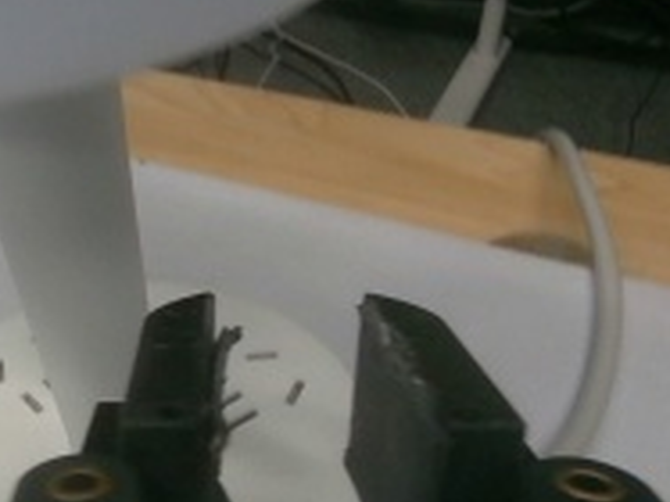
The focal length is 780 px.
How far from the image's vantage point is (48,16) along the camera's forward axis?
0.061m

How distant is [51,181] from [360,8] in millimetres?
1928

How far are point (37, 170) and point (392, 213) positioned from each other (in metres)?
0.225

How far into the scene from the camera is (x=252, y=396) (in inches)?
7.15

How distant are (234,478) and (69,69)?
11.8 centimetres

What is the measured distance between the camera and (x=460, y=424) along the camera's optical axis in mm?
76

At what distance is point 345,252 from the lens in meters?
0.270

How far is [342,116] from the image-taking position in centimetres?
37.3

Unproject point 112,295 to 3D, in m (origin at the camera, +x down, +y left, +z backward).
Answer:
(0.007, 0.037, -0.125)

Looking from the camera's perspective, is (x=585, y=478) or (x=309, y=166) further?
(x=309, y=166)

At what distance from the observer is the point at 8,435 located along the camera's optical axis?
0.168 m

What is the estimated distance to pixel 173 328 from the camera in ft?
0.305

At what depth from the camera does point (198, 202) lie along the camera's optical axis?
0.936 ft

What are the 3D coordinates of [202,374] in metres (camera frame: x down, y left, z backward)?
(0.013, 0.014, -0.082)

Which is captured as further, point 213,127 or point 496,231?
point 213,127

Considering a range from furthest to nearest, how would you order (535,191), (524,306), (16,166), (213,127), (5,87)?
(213,127), (535,191), (524,306), (16,166), (5,87)

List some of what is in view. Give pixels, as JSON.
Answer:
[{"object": "white cord", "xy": [600, 306]}]

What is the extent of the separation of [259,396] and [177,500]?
110 mm
